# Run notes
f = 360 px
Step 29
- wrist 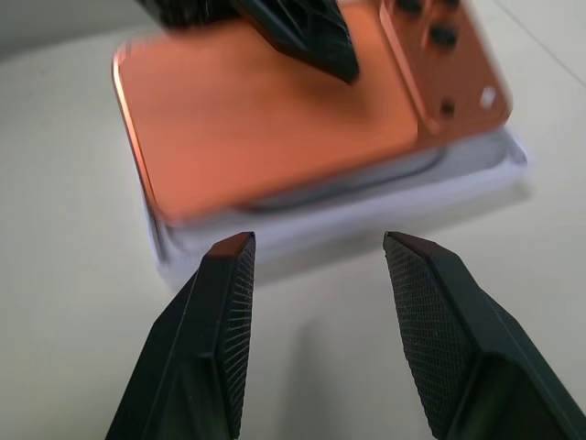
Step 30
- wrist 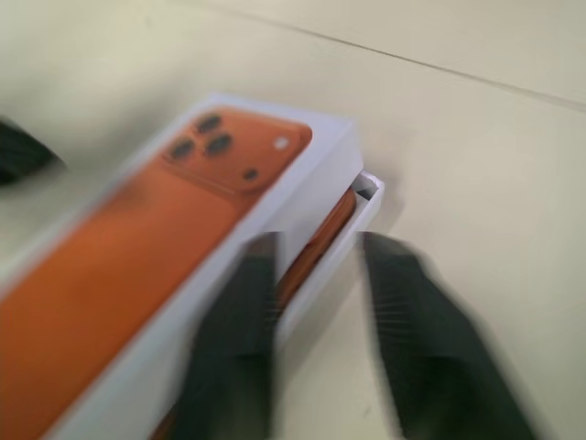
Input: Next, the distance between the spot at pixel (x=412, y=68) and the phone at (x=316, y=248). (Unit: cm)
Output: 17.0 cm.
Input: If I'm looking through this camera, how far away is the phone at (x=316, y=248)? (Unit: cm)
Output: 13.2 cm.
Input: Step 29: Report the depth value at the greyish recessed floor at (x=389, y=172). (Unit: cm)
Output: 18.7 cm.
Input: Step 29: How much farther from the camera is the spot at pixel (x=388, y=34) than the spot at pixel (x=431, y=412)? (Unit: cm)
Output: 8.5 cm.
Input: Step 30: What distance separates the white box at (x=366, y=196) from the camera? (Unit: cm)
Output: 16.3 cm.
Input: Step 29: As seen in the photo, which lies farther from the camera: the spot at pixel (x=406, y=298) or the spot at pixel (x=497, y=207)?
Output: The spot at pixel (x=497, y=207).
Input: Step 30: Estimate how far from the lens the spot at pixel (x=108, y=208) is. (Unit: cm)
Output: 13.8 cm.
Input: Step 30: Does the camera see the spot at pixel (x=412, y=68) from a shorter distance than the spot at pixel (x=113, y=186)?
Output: No.
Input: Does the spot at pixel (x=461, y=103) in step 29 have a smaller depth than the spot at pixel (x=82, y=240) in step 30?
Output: No.
